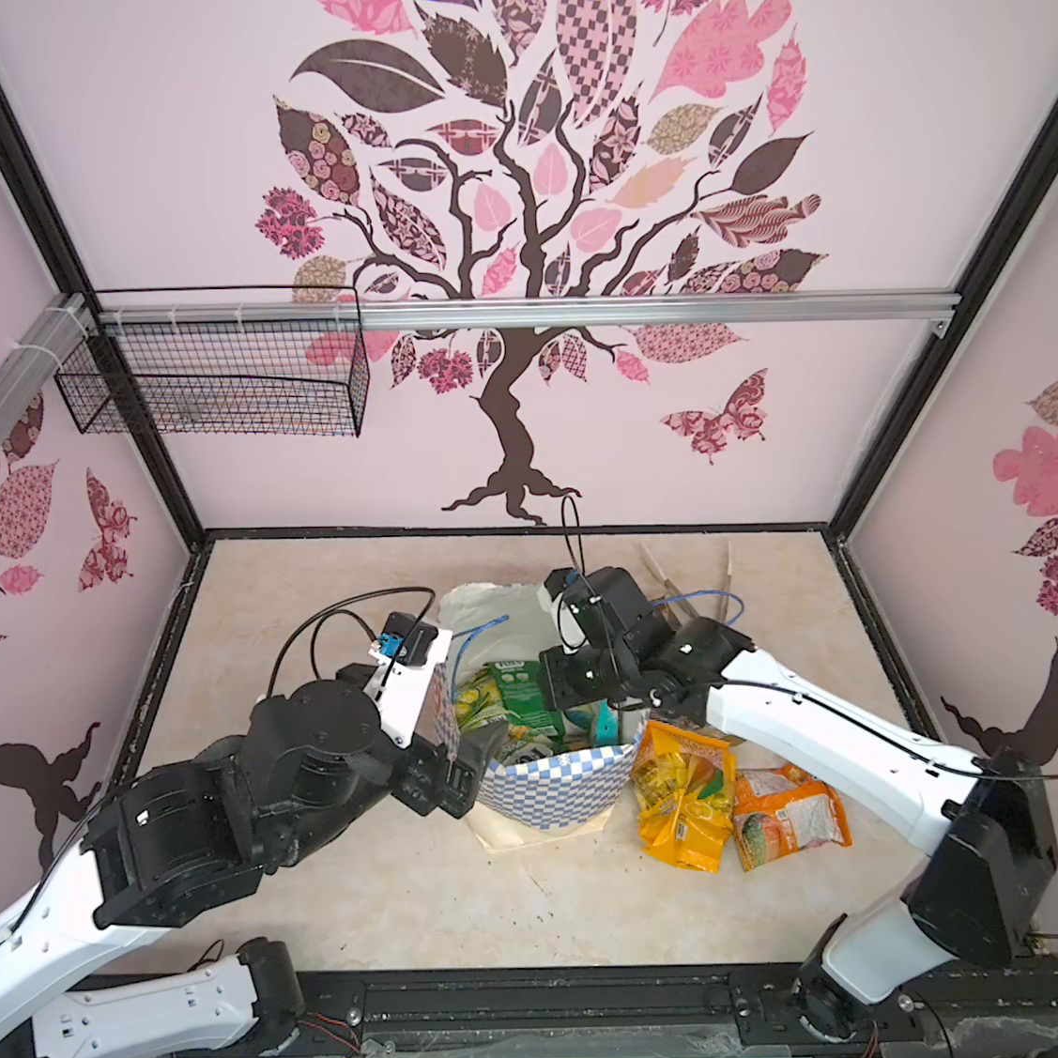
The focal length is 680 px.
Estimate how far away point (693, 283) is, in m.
0.94
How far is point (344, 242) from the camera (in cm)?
88.1
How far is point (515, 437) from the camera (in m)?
1.14
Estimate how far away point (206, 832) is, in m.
0.40
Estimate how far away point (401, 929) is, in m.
0.82
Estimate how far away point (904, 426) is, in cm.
107.3
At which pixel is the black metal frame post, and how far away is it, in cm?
(17, 150), 76.8 cm
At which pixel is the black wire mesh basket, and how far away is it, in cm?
(233, 355), 95.7 cm
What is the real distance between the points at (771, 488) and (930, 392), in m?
0.28
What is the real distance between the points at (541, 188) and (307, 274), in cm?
32.8
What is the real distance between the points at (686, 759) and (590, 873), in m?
0.19
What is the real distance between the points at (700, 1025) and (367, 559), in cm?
83.9
